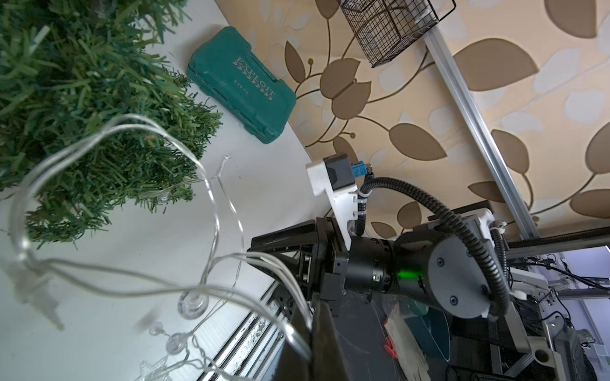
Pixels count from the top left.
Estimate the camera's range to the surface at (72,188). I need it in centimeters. It's about 17.7cm away.
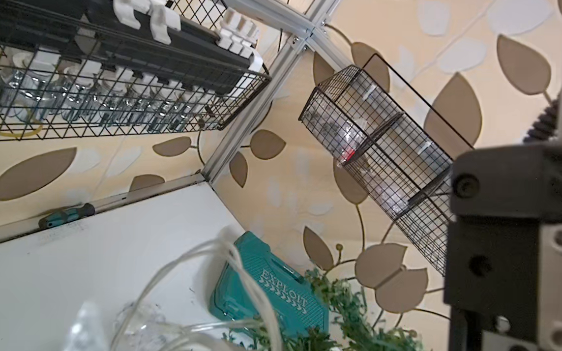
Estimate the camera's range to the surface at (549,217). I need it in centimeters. It's about 8.5cm away.
